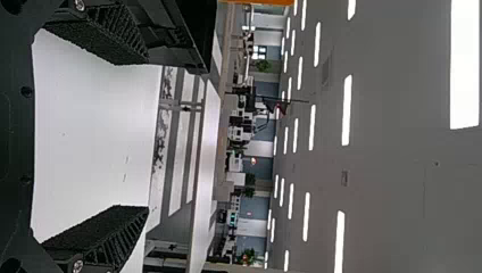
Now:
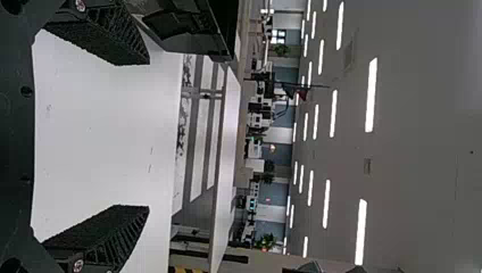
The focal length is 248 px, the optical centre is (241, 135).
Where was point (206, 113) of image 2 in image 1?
[186, 125]
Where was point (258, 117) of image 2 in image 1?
[239, 131]
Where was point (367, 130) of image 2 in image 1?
[344, 143]
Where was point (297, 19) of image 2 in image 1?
[277, 37]
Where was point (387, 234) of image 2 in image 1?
[364, 245]
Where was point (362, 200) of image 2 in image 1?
[340, 212]
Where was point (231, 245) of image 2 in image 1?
[211, 260]
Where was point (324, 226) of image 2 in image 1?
[304, 240]
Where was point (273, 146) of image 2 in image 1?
[254, 159]
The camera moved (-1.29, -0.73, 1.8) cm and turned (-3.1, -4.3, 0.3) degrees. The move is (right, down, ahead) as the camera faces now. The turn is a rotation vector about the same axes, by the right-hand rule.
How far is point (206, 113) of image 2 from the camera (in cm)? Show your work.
In image 1: (186, 125)
Lens distortion: small
Corrected for the turn = (186, 125) rotated by (3.1, 4.3, -0.3) degrees = (205, 112)
Shift in x = 205 - 206 = -1 px, too small to triangulate
Depth ≈ 379.7 cm
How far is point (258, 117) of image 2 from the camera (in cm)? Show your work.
In image 1: (239, 131)
Lens distortion: small
Corrected for the turn = (239, 131) rotated by (3.1, 4.3, -0.3) degrees = (258, 117)
Shift in x = 258 - 258 = 0 px, too small to triangulate
Depth ≈ 966.8 cm
